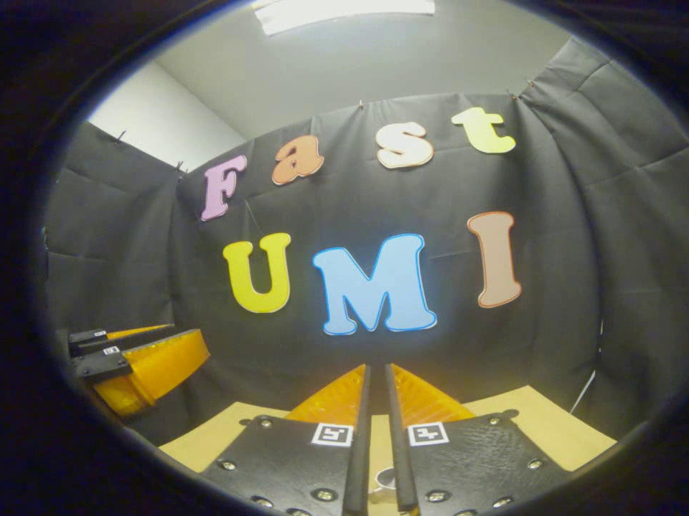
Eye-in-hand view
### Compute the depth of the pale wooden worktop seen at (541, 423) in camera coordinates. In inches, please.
Estimated at 11.8 in.

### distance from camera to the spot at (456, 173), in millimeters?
That's 635 mm.

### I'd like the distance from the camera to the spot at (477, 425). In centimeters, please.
5.5 cm.

